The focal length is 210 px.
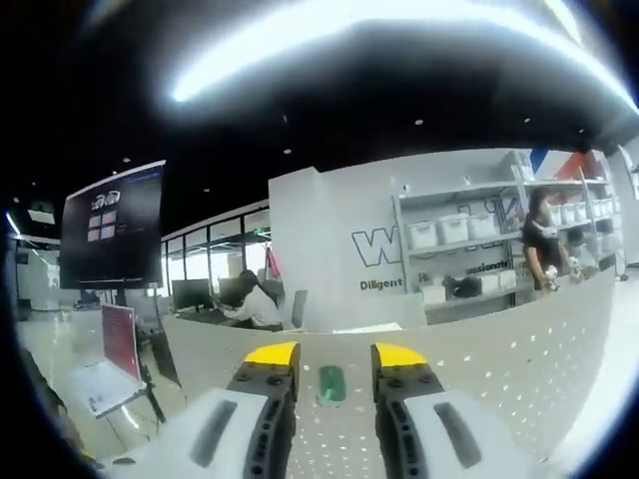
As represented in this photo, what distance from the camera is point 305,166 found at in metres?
2.843

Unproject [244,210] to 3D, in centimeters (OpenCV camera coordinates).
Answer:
(-176.6, -69.9, 391.5)

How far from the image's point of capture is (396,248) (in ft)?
8.472

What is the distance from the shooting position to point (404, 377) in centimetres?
7.0

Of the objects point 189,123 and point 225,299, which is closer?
point 189,123

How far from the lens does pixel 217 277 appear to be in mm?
4018

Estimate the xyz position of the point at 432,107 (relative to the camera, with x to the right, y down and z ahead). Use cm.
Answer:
(110.0, -152.1, 177.5)

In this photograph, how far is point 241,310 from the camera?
1948 mm

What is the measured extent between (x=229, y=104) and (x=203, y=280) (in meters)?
2.279

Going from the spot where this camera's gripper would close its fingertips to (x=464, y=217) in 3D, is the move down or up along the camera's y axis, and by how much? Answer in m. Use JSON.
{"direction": "up", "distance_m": 0.324}

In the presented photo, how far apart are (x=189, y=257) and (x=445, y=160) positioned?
5.677m

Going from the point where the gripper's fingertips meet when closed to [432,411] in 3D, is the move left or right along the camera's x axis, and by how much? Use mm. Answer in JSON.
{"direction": "right", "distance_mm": 20}

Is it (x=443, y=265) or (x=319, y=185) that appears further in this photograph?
(x=319, y=185)

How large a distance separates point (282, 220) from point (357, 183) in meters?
1.160

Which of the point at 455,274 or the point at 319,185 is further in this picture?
the point at 319,185

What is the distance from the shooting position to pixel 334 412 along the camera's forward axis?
174mm

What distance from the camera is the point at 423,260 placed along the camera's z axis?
7.631 ft

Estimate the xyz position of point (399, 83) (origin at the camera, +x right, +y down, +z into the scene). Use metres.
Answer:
(0.627, -1.518, 1.479)

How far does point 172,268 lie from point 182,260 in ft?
1.901

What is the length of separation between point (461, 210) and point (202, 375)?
2858mm

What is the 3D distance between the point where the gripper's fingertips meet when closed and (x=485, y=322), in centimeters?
12.4

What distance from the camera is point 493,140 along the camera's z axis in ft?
6.948

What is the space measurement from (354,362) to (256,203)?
405.3cm

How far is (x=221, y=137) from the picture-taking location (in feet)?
6.321

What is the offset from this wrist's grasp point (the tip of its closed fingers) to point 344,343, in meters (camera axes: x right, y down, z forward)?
(0.000, 0.034, 0.049)

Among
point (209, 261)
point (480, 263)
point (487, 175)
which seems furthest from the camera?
point (209, 261)

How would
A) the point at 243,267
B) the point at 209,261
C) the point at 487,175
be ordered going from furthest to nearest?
the point at 209,261 → the point at 243,267 → the point at 487,175
